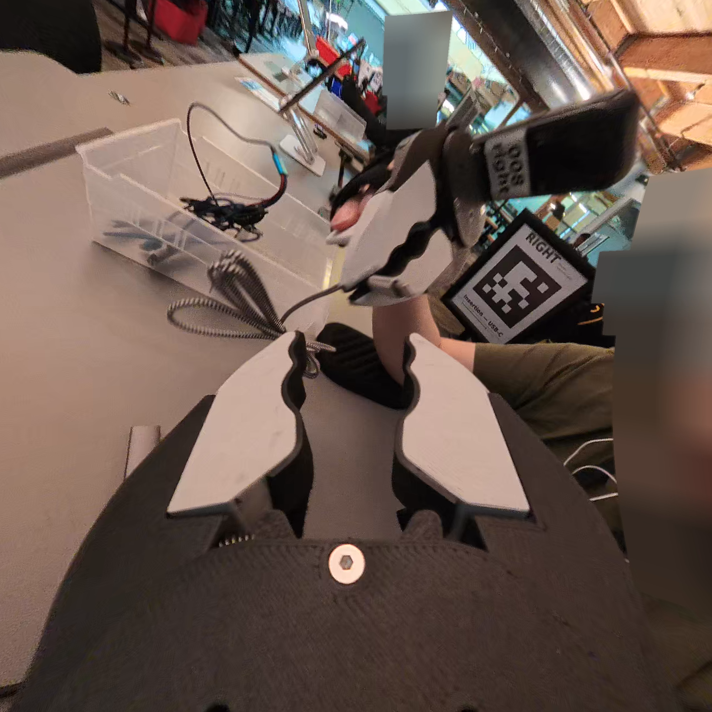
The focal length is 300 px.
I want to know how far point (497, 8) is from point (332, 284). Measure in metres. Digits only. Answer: 6.568
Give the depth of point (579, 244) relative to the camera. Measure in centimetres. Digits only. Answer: 490.6
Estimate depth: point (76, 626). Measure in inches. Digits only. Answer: 1.8
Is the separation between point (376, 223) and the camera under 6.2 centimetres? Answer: No.
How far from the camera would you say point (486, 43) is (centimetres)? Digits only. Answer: 479.9
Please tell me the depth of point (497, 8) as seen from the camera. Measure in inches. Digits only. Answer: 171.9
